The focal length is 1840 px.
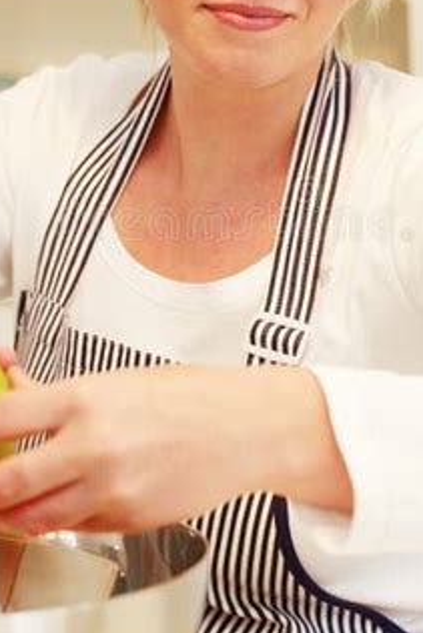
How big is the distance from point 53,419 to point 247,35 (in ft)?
1.97

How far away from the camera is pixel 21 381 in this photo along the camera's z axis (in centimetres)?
112

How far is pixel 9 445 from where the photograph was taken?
105 cm

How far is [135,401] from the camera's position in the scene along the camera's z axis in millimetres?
926

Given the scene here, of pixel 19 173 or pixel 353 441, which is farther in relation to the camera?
pixel 19 173

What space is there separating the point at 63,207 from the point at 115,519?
2.26 feet

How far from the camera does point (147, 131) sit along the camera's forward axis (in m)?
1.60

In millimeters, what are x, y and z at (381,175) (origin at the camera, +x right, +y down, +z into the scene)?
(133, -110, 1432)

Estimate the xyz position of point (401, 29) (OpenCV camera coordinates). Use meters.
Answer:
(0.32, -0.48, 3.04)

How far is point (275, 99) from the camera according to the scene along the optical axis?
1.52 m

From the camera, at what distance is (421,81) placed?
154 cm

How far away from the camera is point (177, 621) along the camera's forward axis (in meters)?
0.95

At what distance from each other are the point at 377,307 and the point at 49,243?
1.04ft

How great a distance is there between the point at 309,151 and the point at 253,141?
8 cm

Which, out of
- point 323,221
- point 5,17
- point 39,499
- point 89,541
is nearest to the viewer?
point 39,499

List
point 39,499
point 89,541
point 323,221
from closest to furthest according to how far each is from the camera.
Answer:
point 39,499 → point 89,541 → point 323,221

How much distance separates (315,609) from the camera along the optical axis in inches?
53.1

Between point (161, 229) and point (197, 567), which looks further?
point (161, 229)

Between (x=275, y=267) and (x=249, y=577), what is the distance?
0.24 m

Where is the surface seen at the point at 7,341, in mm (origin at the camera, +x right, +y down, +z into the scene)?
(-325, 39, 2939)

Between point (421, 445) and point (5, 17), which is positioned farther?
point (5, 17)

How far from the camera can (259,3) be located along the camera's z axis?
1.42 meters

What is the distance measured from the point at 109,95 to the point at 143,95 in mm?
36
